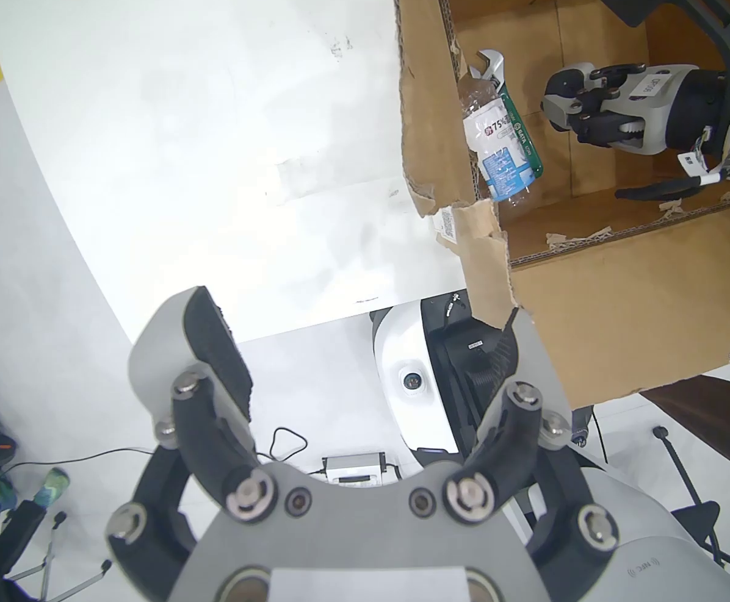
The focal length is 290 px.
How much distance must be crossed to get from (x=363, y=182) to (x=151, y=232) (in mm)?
288

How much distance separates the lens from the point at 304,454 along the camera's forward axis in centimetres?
132.0

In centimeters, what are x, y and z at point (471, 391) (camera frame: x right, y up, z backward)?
(31.3, -26.5, -85.3)

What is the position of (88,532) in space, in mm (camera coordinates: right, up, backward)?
(-1567, -1318, -1484)

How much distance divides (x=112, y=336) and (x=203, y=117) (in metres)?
1.186

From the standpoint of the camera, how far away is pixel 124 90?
31.0cm

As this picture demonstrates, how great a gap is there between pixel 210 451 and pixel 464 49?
1.371 feet

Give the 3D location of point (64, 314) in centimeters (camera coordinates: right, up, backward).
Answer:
(-119.0, -5.4, -107.7)

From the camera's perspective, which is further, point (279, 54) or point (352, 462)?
point (352, 462)

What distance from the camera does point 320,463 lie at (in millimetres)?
1337

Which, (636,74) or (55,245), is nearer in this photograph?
(636,74)

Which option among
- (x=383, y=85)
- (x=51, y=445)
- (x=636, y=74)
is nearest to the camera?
(x=636, y=74)

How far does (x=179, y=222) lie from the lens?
369mm

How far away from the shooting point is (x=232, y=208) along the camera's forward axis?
0.365 meters

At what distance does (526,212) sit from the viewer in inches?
14.47

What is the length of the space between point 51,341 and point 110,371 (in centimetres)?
27.1

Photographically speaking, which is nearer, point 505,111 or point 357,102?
point 505,111

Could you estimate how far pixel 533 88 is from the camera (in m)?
0.318

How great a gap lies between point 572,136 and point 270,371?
3.807ft

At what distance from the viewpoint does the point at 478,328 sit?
83.6cm

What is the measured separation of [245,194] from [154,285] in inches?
7.47

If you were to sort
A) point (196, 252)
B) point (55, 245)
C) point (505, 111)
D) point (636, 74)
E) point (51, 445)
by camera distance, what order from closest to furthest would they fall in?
point (636, 74), point (505, 111), point (196, 252), point (55, 245), point (51, 445)

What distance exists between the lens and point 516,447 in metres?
0.073
